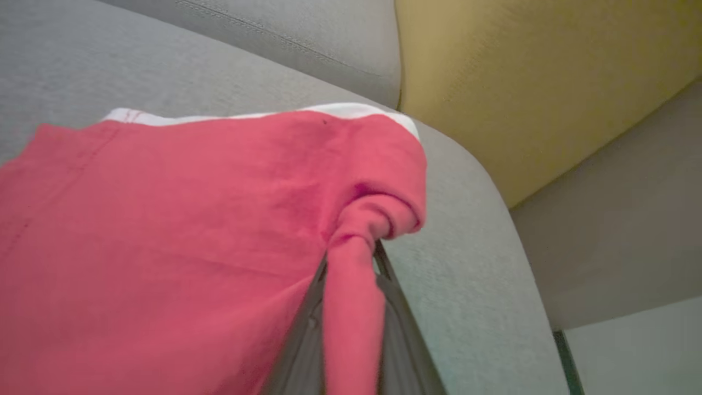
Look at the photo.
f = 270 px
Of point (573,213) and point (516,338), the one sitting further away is point (573,213).
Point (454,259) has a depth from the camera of 0.217 m.
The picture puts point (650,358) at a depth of 0.489 m.
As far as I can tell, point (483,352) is 0.180 m from the camera.
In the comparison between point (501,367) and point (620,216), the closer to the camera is point (501,367).
